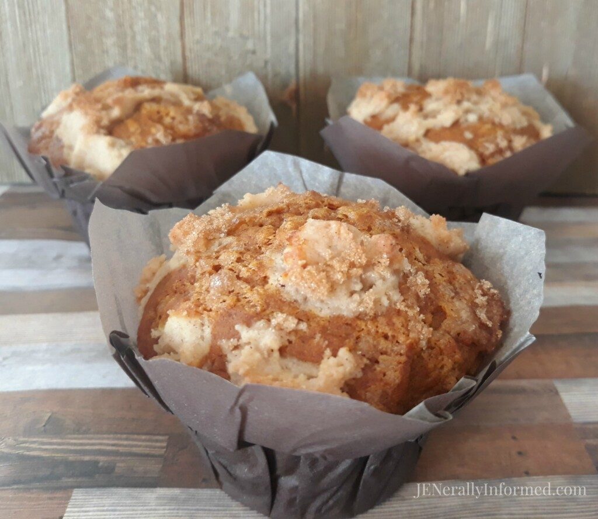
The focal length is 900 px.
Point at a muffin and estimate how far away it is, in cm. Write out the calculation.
Location: (321, 298)
Opposite edges: (142, 280), (506, 319)
Size in the image = √((506 - 142)² + (319 - 280)²) = 366 px
True size ≈ 8.7 cm
Distance = focal length × true size / size in the image = 900 × 8.7 / 366 = 21.4 cm
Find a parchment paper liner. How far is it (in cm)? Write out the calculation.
Location: (440, 179)
Opposite edges: (330, 148), (569, 163)
Size in the image = √((569 - 330)² + (163 - 148)²) = 239 px
True size ≈ 8.3 cm
Distance = focal length × true size / size in the image = 900 × 8.3 / 239 = 31.3 cm
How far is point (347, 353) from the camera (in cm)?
20.4
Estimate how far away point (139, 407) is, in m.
0.256
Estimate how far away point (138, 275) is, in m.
0.243
